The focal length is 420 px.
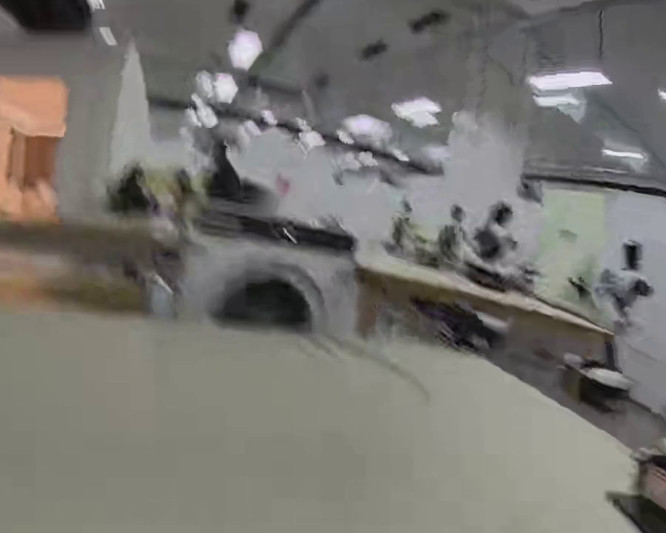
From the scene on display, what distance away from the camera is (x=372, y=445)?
1.804ft

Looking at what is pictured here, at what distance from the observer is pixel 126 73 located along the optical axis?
5445mm

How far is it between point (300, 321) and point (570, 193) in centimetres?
483.6

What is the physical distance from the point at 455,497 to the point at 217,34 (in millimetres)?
9289

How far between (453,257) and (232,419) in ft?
17.93

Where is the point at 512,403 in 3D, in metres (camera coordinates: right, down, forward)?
(0.433, 0.293, 0.911)

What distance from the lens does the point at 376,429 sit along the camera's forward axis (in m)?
0.60

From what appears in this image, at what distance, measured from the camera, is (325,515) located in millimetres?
370

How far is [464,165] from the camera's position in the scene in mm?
6902

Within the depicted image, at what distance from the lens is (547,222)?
17.340 feet

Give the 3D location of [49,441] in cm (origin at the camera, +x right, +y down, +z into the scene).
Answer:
(-29.7, 17.9, 34.6)

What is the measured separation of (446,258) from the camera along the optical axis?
5.73 metres

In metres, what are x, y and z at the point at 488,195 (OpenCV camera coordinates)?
(2.582, -1.235, 6.796)

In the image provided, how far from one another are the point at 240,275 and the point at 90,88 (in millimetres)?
5462

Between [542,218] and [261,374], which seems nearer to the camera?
[261,374]

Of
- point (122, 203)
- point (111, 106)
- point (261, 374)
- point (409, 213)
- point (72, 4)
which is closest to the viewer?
point (261, 374)

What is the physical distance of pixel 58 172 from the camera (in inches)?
198.88

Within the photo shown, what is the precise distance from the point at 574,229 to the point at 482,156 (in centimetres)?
237.2

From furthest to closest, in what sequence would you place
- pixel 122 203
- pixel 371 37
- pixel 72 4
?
pixel 371 37, pixel 72 4, pixel 122 203

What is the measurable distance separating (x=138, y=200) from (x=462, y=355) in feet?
6.94

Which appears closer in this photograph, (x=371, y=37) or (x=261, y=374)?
(x=261, y=374)

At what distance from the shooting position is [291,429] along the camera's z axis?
53.4 cm
